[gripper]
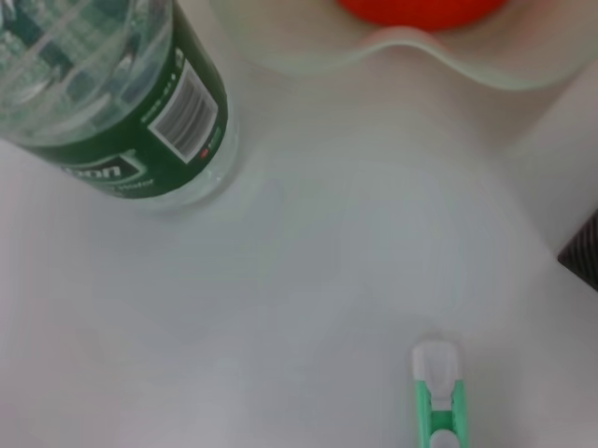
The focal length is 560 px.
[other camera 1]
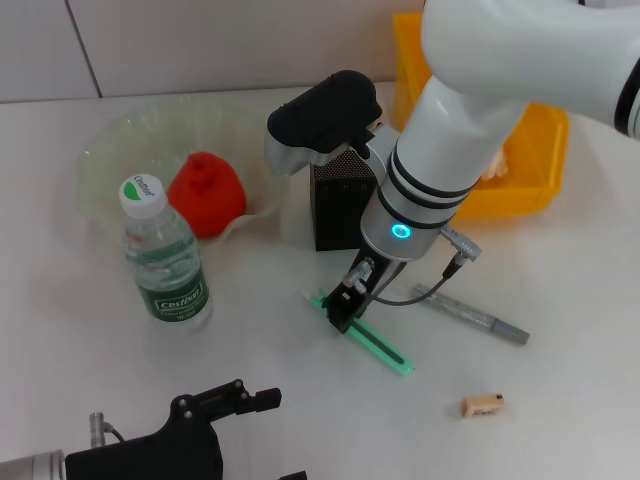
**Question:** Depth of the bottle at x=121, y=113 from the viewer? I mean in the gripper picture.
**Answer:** Roughly 5.3 in from the viewpoint.

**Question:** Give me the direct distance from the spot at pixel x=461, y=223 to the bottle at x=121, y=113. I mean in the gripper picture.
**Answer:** It's about 4.8 in.

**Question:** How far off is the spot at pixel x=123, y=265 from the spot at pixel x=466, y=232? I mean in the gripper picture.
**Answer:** About 4.9 in, straight-line.

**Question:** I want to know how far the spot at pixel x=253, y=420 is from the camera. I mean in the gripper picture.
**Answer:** The depth is 7.7 in.

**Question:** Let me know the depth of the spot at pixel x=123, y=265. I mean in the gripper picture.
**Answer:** About 8.3 in.

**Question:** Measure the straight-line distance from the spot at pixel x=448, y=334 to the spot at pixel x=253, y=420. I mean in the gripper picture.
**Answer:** Estimated: 2.9 in.

